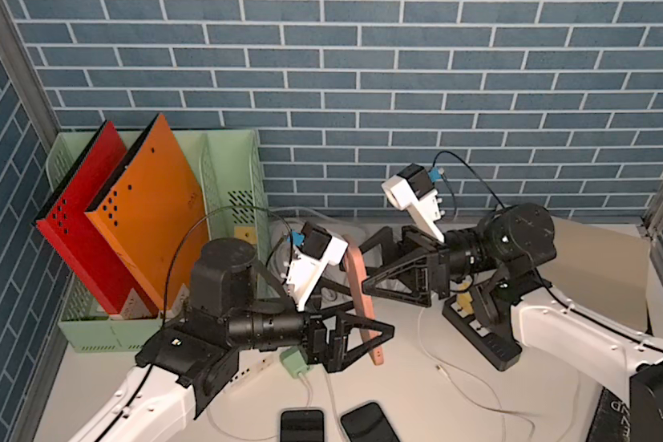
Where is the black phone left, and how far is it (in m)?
(301, 431), 0.937 m
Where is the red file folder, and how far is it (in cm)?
(66, 221), 83.6 cm
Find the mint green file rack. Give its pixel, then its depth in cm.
(68, 148), 100.3 cm
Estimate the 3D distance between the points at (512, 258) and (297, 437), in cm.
46.0
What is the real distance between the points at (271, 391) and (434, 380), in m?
0.275
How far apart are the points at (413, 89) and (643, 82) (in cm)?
40.2
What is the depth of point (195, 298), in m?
0.594
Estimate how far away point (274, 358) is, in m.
0.993
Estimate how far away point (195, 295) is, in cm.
59.2
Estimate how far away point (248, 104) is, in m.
1.061
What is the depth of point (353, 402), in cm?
96.5
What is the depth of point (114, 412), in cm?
50.6
